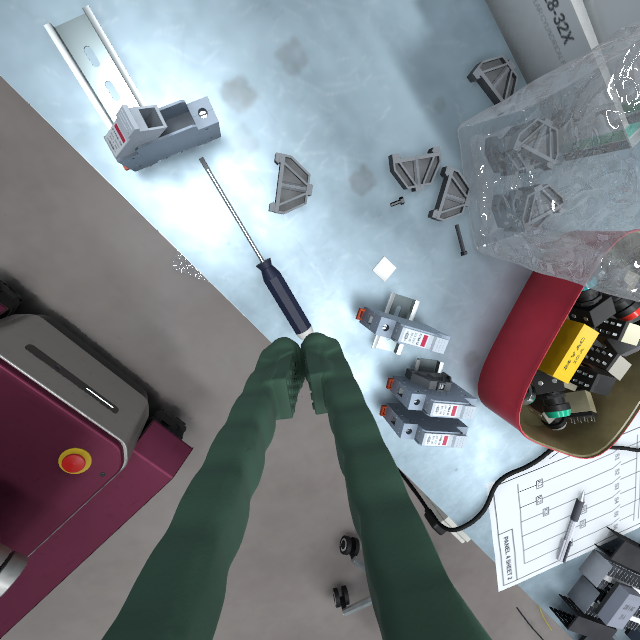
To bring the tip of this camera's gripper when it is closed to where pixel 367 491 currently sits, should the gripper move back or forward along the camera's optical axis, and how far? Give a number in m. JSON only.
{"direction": "back", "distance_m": 0.095}

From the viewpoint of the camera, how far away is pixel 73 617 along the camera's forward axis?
0.947 meters

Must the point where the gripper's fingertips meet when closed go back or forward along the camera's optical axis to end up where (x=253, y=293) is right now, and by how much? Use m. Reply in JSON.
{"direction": "forward", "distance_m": 0.170}

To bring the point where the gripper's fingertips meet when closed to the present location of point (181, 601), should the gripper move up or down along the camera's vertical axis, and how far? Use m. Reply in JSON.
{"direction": "down", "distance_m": 0.028}

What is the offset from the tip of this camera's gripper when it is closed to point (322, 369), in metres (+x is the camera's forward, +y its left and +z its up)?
(-0.035, -0.009, 0.001)

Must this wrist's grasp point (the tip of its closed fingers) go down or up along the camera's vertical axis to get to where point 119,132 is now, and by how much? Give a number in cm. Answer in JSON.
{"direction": "up", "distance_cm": 14.1}

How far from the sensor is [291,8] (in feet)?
0.954

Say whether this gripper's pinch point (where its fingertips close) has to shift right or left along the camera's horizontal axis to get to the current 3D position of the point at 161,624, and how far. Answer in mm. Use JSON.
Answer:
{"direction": "left", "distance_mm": 17}

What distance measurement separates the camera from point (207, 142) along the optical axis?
0.987ft

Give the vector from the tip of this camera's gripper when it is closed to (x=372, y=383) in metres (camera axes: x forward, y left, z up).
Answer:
(0.225, -0.068, -0.052)

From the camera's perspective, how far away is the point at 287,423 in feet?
3.106

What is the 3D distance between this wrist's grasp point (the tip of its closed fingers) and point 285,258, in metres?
0.188

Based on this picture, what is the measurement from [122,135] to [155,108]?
28 millimetres

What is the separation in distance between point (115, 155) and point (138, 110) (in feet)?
0.141

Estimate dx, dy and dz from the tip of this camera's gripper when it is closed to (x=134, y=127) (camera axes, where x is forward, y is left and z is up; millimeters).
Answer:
(40, 103, 136)

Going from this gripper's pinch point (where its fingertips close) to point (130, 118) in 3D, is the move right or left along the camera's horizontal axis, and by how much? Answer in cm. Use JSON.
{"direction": "left", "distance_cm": 10.5}

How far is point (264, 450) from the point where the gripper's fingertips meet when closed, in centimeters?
6.3

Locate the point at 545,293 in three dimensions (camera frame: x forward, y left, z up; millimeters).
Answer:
(379, -243, 29)

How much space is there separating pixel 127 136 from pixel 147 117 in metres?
0.026

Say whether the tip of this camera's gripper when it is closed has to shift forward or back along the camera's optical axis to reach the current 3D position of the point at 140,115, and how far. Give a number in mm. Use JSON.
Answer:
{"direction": "forward", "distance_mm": 47}
